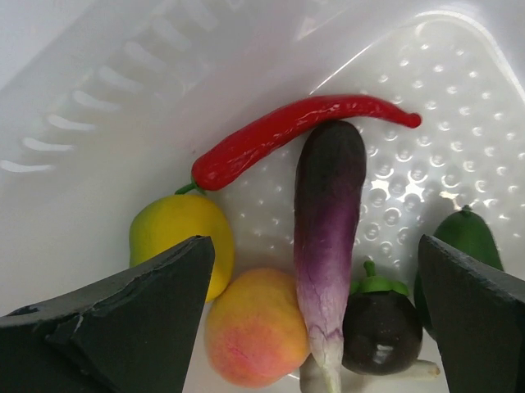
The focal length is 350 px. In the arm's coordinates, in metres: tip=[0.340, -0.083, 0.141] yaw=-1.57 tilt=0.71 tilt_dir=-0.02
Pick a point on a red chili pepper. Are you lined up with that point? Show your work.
Red chili pepper: pixel (244, 147)
Where the gripper would land if lowered vertically: (311, 218)
Error right in the picture: about -0.044 m
Error up in the picture: about 0.042 m
Picture right, in the arm's axes = (cos(yaw), sin(yaw)) = (cos(-1.57), sin(-1.57)) = (0.001, -1.000)
Picture up, in the arm's axes = (-sin(yaw), cos(yaw)) = (1.000, 0.001)
Move = error right * picture right + error up * picture up = -0.044 * (0.001, -1.000) + 0.042 * (1.000, 0.001) = (0.042, 0.044) m
Goal = tip + move = (0.340, -0.083) + (0.042, 0.044) = (0.382, -0.039) m
Length of the move = sqrt(0.042^2 + 0.044^2) = 0.061 m
Lined up (within 0.02 m)? 0.061 >= 0.02, so no
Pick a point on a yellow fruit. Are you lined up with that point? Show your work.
Yellow fruit: pixel (256, 335)
Where the gripper would land if lowered vertically: (311, 218)
Error right in the picture: about -0.034 m
Error up in the picture: about -0.071 m
Picture right, in the arm's axes = (cos(yaw), sin(yaw)) = (cos(-1.57), sin(-1.57)) = (0.001, -1.000)
Picture up, in the arm's axes = (-sin(yaw), cos(yaw)) = (1.000, 0.001)
Move = error right * picture right + error up * picture up = -0.034 * (0.001, -1.000) + (-0.071) * (1.000, 0.001) = (-0.071, 0.034) m
Goal = tip + move = (0.340, -0.083) + (-0.071, 0.034) = (0.269, -0.049) m
Length of the move = sqrt((-0.071)^2 + 0.034^2) = 0.079 m
Lined up (within 0.02 m)? 0.079 >= 0.02, so no
